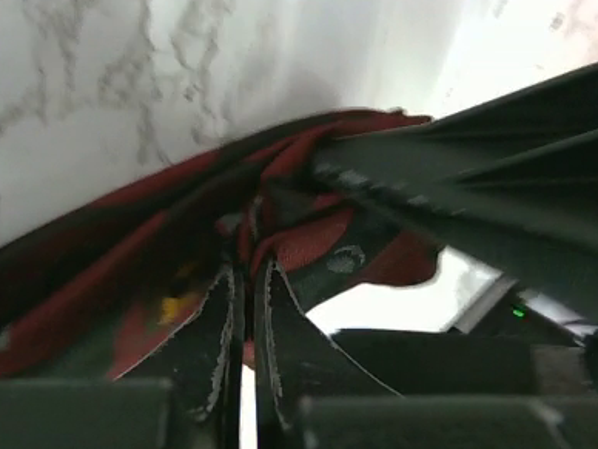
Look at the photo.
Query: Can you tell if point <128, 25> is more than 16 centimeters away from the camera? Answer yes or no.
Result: no
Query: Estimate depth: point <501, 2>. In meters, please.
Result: 0.24 meters
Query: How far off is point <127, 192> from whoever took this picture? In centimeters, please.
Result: 13 centimeters
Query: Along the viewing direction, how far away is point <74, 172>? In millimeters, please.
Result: 116 millimeters
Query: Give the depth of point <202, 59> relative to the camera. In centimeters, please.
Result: 13 centimeters
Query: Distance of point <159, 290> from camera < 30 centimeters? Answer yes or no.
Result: yes
